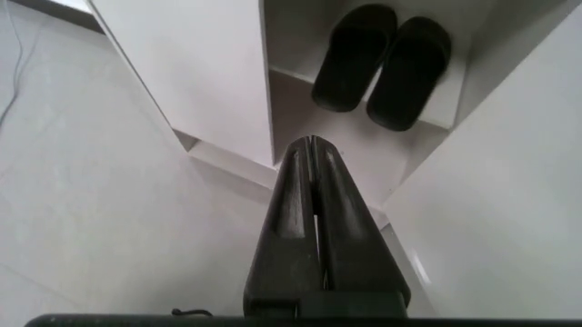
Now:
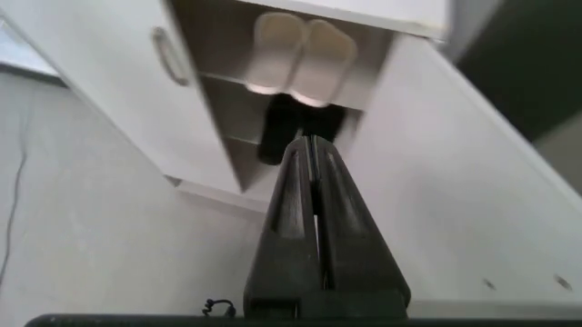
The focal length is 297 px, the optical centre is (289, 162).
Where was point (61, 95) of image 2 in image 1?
[72, 33]
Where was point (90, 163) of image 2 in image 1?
[91, 112]
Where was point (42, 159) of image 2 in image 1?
[37, 101]
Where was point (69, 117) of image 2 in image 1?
[77, 57]
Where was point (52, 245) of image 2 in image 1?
[29, 204]
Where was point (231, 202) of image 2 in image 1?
[254, 179]
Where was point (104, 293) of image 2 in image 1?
[80, 273]
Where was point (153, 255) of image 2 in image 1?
[147, 233]
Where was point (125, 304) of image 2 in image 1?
[103, 291]
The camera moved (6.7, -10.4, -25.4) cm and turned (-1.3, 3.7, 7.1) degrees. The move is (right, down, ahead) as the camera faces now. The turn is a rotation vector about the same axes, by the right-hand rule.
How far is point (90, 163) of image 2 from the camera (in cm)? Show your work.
Same point in image 1: (91, 112)
Lens distortion: small
Corrected for the turn = (91, 112) rotated by (1.3, -3.7, -7.1) degrees = (56, 130)
Parallax in x = 56 − 90 = -34 px
Pixels from centre = 56 − 289 = -233 px
Depth = (focal length × move right − pixels from centre × move ahead) ÷ parallax = (297 × 6.7 − (-233) × (-25.4)) ÷ (-34) = (1989.9 − 5918.2) ÷ (-34) = -3928.3 ÷ (-34) = 115.5 cm
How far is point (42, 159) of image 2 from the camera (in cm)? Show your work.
Same point in image 1: (37, 101)
Lens distortion: small
Corrected for the turn = (37, 101) rotated by (1.3, -3.7, -7.1) degrees = (-6, 125)
Parallax in x = -6 − 42 = -48 px
Pixels from centre = -6 − 289 = -295 px
Depth = (focal length × move right − pixels from centre × move ahead) ÷ parallax = (297 × 6.7 − (-295) × (-25.4)) ÷ (-48) = (1989.9 − 7493) ÷ (-48) = -5503.1 ÷ (-48) = 114.6 cm
